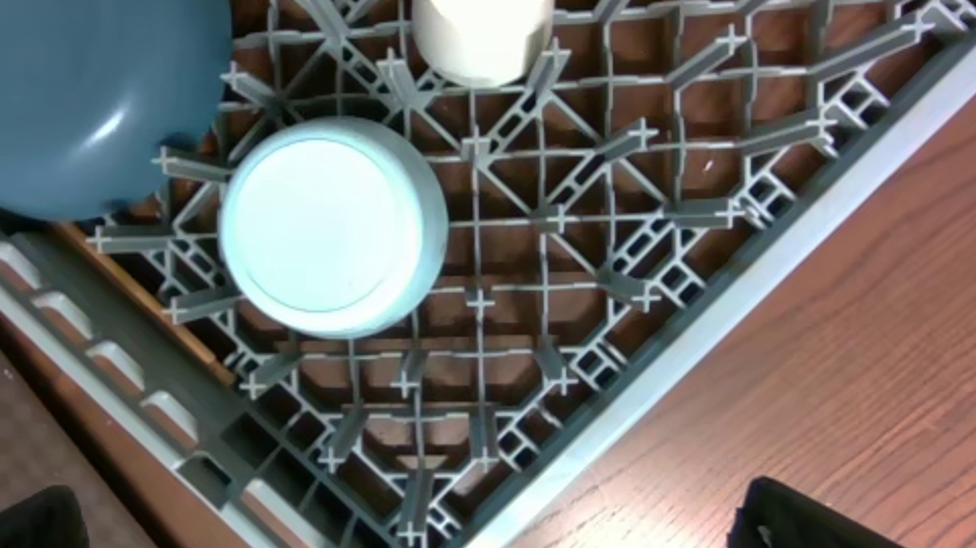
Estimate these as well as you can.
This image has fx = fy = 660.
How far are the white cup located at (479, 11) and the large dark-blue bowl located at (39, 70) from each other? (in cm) 20.9
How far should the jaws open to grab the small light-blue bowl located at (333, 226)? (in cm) 11.2
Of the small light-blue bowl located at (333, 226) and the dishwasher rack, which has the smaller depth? small light-blue bowl
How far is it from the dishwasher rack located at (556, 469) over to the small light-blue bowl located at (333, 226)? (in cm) 19.3
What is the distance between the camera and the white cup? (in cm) 28.6
